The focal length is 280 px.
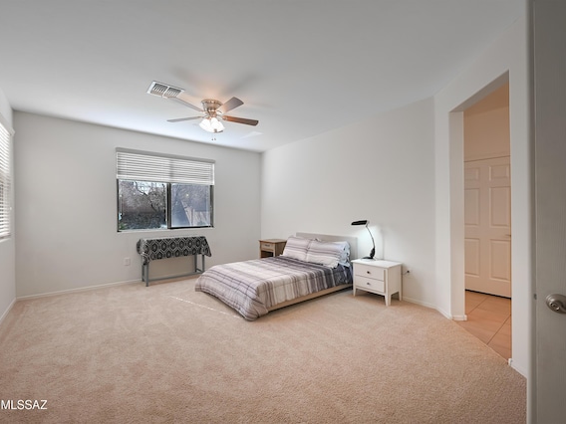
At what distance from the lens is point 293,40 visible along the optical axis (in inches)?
89.0

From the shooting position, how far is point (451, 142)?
3090mm

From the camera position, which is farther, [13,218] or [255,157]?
[255,157]

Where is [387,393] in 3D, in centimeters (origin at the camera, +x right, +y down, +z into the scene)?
(70, 123, 188)

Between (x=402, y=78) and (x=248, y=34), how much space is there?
1.69 m

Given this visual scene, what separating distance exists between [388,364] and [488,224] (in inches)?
120

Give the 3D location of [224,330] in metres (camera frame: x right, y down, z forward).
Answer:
(-0.60, 1.23, 2.86)

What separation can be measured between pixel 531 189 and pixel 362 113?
3.26 metres

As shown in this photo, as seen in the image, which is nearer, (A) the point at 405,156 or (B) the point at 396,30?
(B) the point at 396,30

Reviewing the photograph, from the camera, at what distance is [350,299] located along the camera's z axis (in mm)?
3851

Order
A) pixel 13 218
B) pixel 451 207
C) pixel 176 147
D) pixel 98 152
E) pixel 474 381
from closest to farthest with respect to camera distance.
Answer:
pixel 474 381
pixel 451 207
pixel 13 218
pixel 98 152
pixel 176 147

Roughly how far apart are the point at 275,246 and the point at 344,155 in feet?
7.08

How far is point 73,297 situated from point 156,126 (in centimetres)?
282

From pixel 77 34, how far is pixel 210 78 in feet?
3.64

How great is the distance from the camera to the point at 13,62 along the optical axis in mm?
2551

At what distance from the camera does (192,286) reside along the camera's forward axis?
14.9 ft

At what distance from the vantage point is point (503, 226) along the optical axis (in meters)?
3.97

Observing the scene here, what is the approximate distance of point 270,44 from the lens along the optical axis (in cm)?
231

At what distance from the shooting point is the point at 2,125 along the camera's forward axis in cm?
320

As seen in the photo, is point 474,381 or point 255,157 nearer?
point 474,381

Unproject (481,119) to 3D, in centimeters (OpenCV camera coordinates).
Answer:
(292, -136, 412)

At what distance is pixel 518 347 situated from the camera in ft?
6.98

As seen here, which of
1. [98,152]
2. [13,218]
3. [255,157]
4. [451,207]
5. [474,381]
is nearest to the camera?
[474,381]
